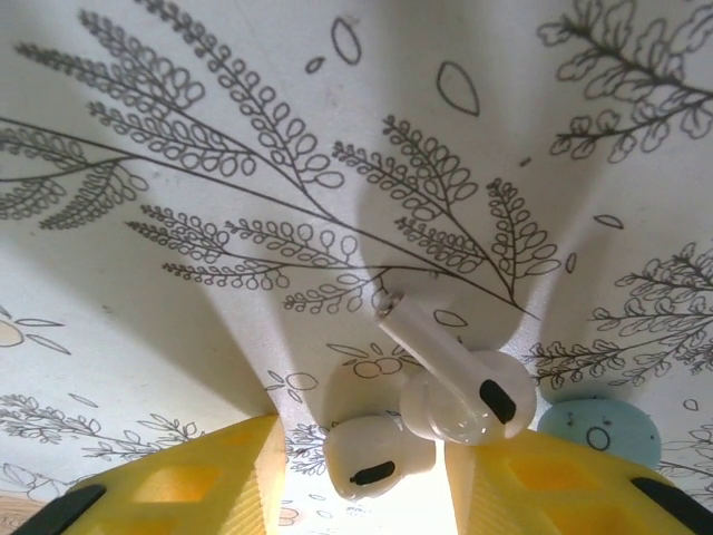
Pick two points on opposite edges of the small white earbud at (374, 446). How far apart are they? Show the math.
True size ~ 1.5 cm
Edges: (360, 417), (394, 485)
Apparent size = sqrt((394 - 360)**2 + (485 - 417)**2) = 76 px
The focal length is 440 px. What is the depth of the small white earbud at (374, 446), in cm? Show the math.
Distance = focal length * true size / apparent size = 440 * 1.5 / 76 = 8.7 cm
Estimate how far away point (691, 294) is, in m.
0.07
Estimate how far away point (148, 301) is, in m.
0.07
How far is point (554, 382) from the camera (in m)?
0.08
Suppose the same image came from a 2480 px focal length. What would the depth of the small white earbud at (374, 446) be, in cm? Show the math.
Distance = focal length * true size / apparent size = 2480 * 1.5 / 76 = 48.9 cm
